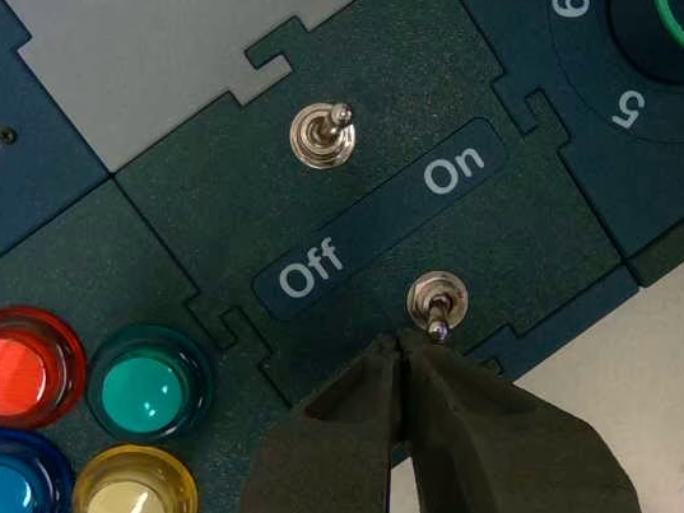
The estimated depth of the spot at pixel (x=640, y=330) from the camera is 0.244 metres.
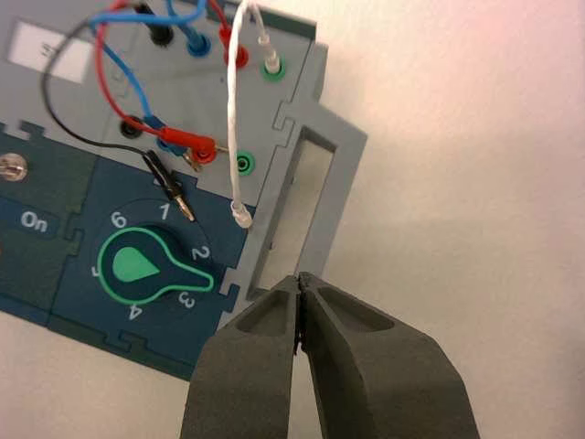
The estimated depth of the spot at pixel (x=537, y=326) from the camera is 0.303 metres.
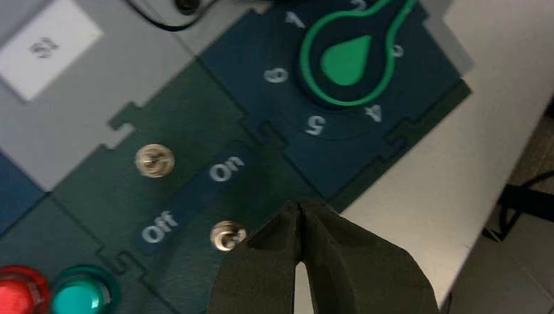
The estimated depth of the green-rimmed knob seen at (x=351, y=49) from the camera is 0.138 metres.
